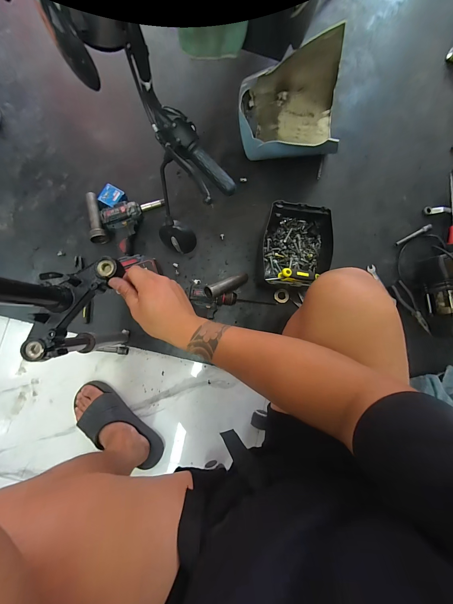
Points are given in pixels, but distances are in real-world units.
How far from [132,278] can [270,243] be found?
17.45 inches

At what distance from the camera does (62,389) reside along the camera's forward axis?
0.728 metres

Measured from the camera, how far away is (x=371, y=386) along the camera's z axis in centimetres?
25.1

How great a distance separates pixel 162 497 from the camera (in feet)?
1.146

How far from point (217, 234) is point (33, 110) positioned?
2.402 ft

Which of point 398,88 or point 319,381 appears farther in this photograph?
point 398,88

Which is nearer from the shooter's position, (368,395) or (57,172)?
(368,395)

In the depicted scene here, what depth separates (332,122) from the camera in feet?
2.776

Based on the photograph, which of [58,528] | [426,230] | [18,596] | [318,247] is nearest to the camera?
[18,596]

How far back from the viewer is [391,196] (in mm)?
827

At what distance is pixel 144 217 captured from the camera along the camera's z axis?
783 millimetres

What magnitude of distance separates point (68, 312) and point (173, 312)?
0.164 m

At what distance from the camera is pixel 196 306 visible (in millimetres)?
729

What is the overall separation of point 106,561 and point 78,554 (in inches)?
1.29

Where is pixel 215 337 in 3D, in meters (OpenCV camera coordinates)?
(-0.014, 0.048, 0.342)

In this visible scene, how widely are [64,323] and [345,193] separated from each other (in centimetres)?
86.7

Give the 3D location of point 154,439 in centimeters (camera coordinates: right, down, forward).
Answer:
(-20.7, 39.3, 71.7)

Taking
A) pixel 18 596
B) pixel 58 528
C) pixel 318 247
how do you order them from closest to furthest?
1. pixel 18 596
2. pixel 58 528
3. pixel 318 247

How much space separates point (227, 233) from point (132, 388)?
1.808ft

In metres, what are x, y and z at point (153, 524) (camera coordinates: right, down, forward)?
(-0.093, 0.284, 0.320)

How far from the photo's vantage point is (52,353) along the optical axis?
372mm

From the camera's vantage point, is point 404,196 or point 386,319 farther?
point 404,196

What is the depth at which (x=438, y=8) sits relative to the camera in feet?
2.939
